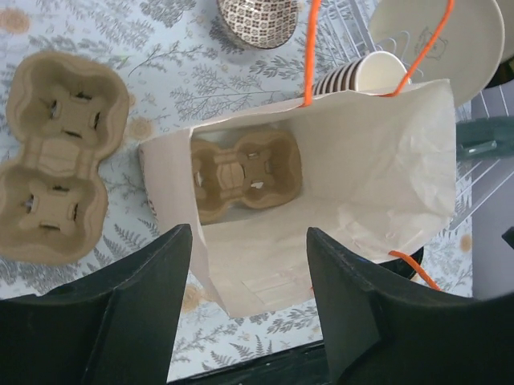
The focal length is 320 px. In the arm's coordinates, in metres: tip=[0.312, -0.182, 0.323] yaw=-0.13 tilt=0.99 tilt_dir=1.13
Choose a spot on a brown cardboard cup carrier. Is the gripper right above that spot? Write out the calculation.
Brown cardboard cup carrier: at (68, 102)
Going straight down, the gripper lands at: (155, 217)
Gap right in the image ≈ -0.103 m
Gap up in the image ≈ 0.131 m
Image right, in the arm's axes = (cos(yaw), sin(yaw)) = (cos(-0.13), sin(-0.13)) = (0.992, -0.130)
Image up, in the arm's axes = (-sin(yaw), cos(yaw)) = (0.130, 0.992)
Move = gap right × image right + gap up × image up = -0.103 × (0.992, -0.130) + 0.131 × (0.130, 0.992) = (-0.085, 0.143) m
New position = tip + move = (0.312, -0.182) + (-0.085, 0.143) = (0.227, -0.039) m
Distance to move = √((-0.085)² + 0.143²) = 0.166 m
Lined up (within 0.02 m)? 0.166 ≥ 0.02, so no
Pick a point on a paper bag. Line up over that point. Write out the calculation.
Paper bag: at (377, 156)
Going straight down, the gripper lands at: (155, 217)
Gap right in the image ≈ 0.183 m
Gap up in the image ≈ 0.065 m
Image right, in the arm's axes = (cos(yaw), sin(yaw)) = (cos(-0.13), sin(-0.13)) = (0.992, -0.130)
Image up, in the arm's axes = (-sin(yaw), cos(yaw)) = (0.130, 0.992)
Move = gap right × image right + gap up × image up = 0.183 × (0.992, -0.130) + 0.065 × (0.130, 0.992) = (0.190, 0.041) m
New position = tip + move = (0.312, -0.182) + (0.190, 0.041) = (0.502, -0.141) m
Distance to move = √(0.190² + 0.041²) = 0.194 m
Already lined up (within 0.02 m)? 0.194 ≥ 0.02, so no
